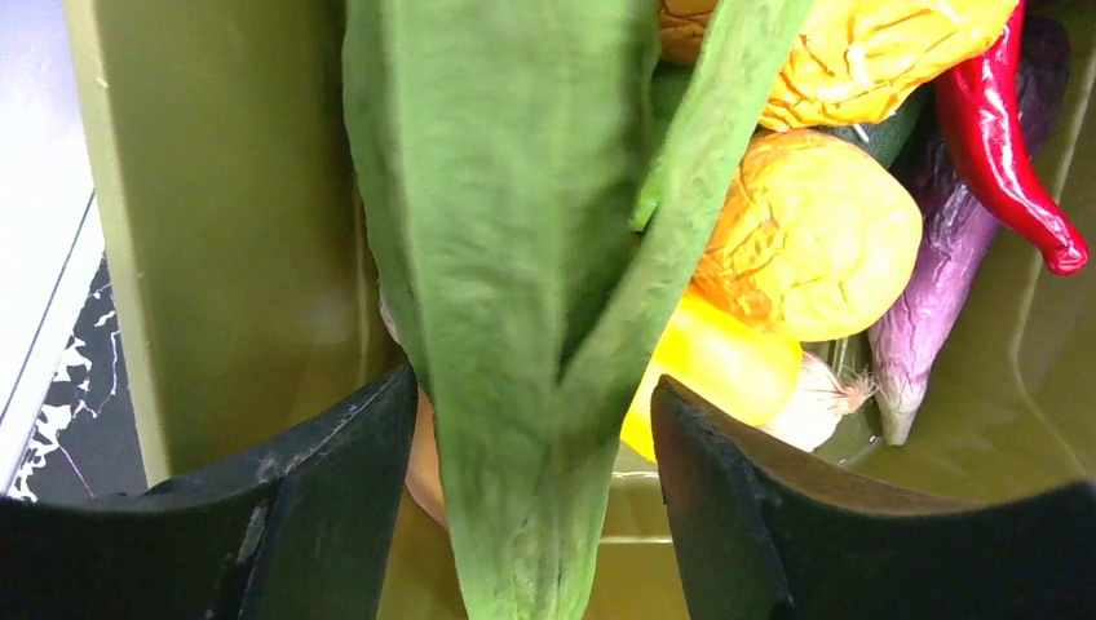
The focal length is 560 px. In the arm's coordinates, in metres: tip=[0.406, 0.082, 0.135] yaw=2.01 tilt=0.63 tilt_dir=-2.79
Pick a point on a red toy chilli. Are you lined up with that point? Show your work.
Red toy chilli: pixel (976, 84)
Spot straight below the gripper: (530, 385)
Gap right in the picture ~ 0.123 m
Gap up in the picture ~ 0.079 m
Picture right, in the arm's axes = (cos(yaw), sin(yaw)) = (cos(2.01), sin(2.01)) = (-0.425, 0.905)
Picture up, in the arm's axes = (-sin(yaw), cos(yaw)) = (-0.905, -0.425)
Move = gap right * picture right + gap up * picture up = 0.123 * (-0.425, 0.905) + 0.079 * (-0.905, -0.425) = (-0.124, 0.078) m
Target = tip + move = (0.406, 0.082) + (-0.124, 0.078) = (0.282, 0.160) m
Distance to move = sqrt((-0.124)**2 + 0.078**2) = 0.146 m
Lined up (within 0.02 m)? 0.146 >= 0.02, so no
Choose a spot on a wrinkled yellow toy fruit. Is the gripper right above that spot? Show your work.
Wrinkled yellow toy fruit: pixel (804, 268)
Spot straight below the gripper: (530, 385)
Gap right in the picture ~ 0.068 m
Gap up in the picture ~ 0.032 m
Picture right, in the arm's axes = (cos(yaw), sin(yaw)) = (cos(2.01), sin(2.01)) = (-0.425, 0.905)
Picture up, in the arm's axes = (-sin(yaw), cos(yaw)) = (-0.905, -0.425)
Move = gap right * picture right + gap up * picture up = 0.068 * (-0.425, 0.905) + 0.032 * (-0.905, -0.425) = (-0.058, 0.048) m
Target = tip + move = (0.406, 0.082) + (-0.058, 0.048) = (0.348, 0.130) m
Distance to move = sqrt((-0.058)**2 + 0.048**2) = 0.075 m
Lined up (within 0.02 m)? 0.075 >= 0.02, so no
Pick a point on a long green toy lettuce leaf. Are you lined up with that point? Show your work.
Long green toy lettuce leaf: pixel (496, 102)
Spot straight below the gripper: (530, 385)
Gap right in the picture ~ -0.007 m
Gap up in the picture ~ 0.067 m
Picture right, in the arm's axes = (cos(yaw), sin(yaw)) = (cos(2.01), sin(2.01)) = (-0.425, 0.905)
Picture up, in the arm's axes = (-sin(yaw), cos(yaw)) = (-0.905, -0.425)
Move = gap right * picture right + gap up * picture up = -0.007 * (-0.425, 0.905) + 0.067 * (-0.905, -0.425) = (-0.058, -0.035) m
Target = tip + move = (0.406, 0.082) + (-0.058, -0.035) = (0.348, 0.047) m
Distance to move = sqrt((-0.058)**2 + (-0.035)**2) = 0.068 m
Lined up (within 0.02 m)? 0.068 >= 0.02, so no
